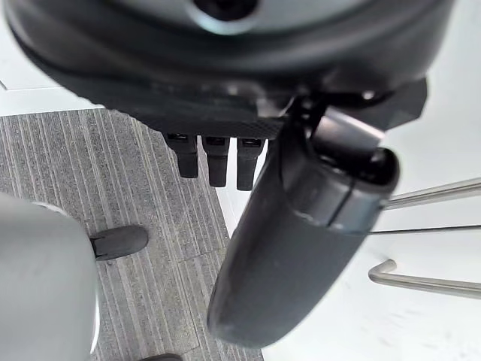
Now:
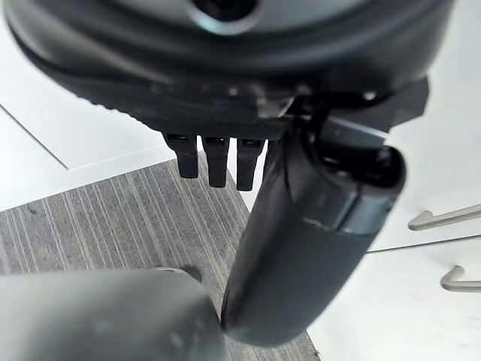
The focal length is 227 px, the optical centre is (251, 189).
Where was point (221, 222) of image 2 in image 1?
[180, 186]
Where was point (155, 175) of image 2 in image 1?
[113, 120]
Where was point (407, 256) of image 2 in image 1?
hidden
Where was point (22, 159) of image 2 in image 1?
out of view
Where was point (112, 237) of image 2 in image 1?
[51, 179]
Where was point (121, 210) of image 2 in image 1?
[66, 150]
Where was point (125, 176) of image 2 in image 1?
[77, 113]
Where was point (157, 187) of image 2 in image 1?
[113, 134]
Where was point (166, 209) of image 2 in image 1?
[120, 160]
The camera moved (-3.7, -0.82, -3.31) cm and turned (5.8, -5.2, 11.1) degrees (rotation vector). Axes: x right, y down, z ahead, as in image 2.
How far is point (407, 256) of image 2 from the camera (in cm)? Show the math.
Same point in image 1: hidden, so can't triangulate
Estimated depth ~ 27.8 cm
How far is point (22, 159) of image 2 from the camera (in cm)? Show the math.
Same point in image 1: out of view, so can't triangulate
Estimated depth ~ 43.7 cm
